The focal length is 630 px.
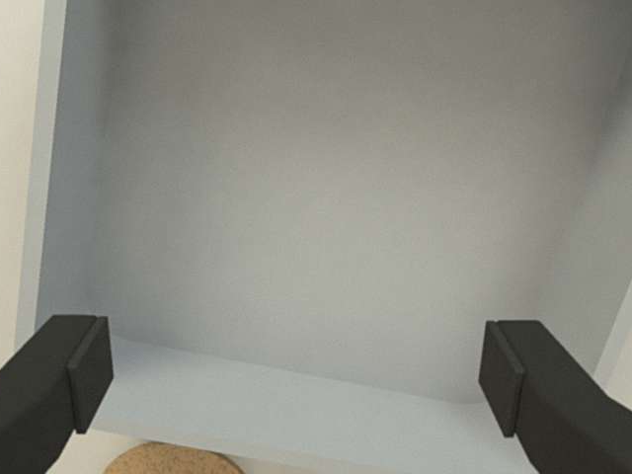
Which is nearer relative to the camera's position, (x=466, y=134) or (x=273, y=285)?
(x=466, y=134)

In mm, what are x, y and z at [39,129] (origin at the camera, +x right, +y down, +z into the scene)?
(-94, -37, 215)

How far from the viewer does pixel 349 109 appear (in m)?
0.277

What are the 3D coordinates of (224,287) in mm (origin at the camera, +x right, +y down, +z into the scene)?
(-44, 24, 301)

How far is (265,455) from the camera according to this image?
255 millimetres

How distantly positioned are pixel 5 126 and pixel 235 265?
12.0cm

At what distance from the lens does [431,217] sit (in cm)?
29.2

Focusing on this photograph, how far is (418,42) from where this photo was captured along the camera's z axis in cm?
26.9

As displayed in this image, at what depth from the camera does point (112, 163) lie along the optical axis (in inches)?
11.10

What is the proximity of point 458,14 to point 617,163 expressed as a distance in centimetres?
9.0

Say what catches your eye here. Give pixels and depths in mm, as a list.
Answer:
- bin [355, 207]: 290 mm

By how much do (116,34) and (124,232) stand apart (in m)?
0.088

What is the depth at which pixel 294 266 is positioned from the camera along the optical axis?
0.298m

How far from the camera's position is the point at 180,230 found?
0.292m

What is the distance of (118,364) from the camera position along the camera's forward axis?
0.938 feet

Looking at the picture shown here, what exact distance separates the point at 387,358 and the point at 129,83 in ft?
0.581
